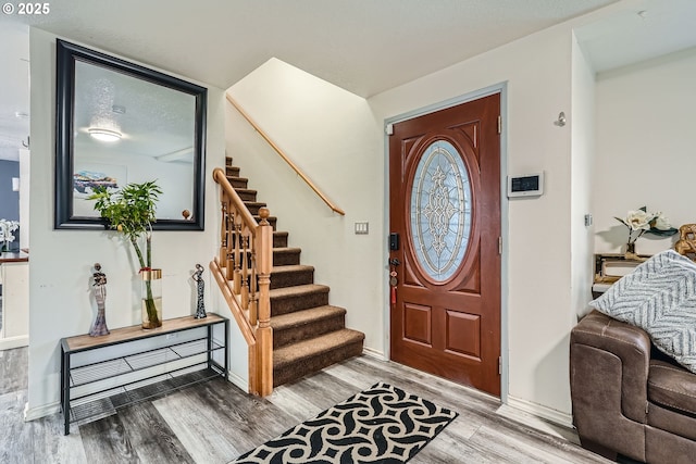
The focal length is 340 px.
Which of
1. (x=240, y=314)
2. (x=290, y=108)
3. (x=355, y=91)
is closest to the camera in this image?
(x=240, y=314)

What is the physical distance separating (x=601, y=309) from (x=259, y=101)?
4.22 m

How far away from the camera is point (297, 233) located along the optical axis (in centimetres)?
382

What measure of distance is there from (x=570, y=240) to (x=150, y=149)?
2.95m

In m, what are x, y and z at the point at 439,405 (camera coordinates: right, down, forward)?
(0.60, 1.15, 2.21)

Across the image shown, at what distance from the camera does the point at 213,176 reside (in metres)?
2.87

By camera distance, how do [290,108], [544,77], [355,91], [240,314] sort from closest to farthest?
[544,77] → [240,314] → [355,91] → [290,108]

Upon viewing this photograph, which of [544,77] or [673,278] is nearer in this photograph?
[673,278]

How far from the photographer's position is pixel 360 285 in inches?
125

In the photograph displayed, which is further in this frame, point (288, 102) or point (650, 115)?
point (288, 102)

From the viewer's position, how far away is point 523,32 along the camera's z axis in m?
2.12

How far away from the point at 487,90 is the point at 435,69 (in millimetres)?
478

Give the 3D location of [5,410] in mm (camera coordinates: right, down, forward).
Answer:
(-2185, 1140, 2141)

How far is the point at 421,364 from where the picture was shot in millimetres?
2742

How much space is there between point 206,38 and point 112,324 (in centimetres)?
206

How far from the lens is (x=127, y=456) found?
1.72 m

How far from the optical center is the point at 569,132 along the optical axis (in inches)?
79.0

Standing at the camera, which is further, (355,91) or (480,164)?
(355,91)

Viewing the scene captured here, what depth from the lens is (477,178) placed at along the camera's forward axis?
239cm

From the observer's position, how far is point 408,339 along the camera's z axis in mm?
2836

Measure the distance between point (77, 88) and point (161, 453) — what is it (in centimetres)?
229

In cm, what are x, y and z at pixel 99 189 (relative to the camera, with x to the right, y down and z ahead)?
(-167, -29, 226)

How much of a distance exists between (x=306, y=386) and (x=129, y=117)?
2354 millimetres
